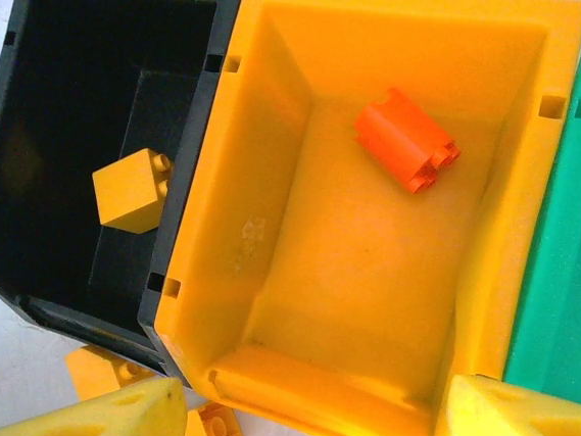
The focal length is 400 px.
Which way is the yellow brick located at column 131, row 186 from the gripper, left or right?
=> left
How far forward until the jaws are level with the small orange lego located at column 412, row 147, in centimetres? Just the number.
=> 11.1
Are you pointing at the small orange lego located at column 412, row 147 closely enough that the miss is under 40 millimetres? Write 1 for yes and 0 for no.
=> 0
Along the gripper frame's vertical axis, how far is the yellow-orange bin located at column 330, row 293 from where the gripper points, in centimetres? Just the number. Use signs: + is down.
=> 4.4
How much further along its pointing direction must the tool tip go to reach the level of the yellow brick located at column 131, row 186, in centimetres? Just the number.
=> 13.9
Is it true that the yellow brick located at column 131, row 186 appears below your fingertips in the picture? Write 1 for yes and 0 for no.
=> 0
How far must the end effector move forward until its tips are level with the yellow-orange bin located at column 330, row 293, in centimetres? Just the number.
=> 11.2
